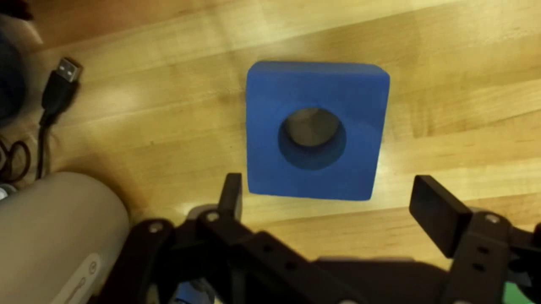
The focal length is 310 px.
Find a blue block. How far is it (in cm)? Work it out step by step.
Position in the image: (313, 182)
Edges: (246, 127), (382, 133)
Apparent span = √((382 − 246)² + (133 − 127)²) = 136 px
Real span ≈ 7.6 cm
Distance = focal length × real span ÷ apparent span = 310 × 7.6 ÷ 136 = 17.3 cm
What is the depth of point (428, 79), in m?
0.190
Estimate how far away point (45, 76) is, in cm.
21.5
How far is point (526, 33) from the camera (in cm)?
17.5
